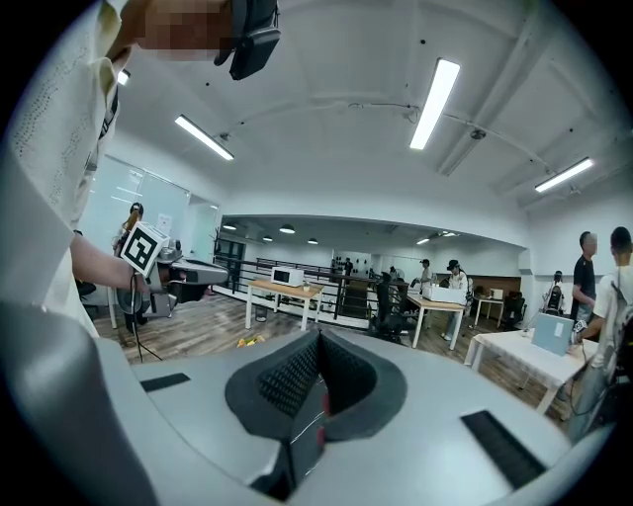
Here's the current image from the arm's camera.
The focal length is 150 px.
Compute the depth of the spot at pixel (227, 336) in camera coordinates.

Roughly 1807 millimetres

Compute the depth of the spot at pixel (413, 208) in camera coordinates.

Roughly 2643 millimetres

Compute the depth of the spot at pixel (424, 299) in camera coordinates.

Roughly 2364 millimetres

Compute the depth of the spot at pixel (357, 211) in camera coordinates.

Roughly 2890 millimetres

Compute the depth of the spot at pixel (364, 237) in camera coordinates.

Roughly 4781 millimetres

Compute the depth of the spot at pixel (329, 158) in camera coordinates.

Roughly 2959 millimetres

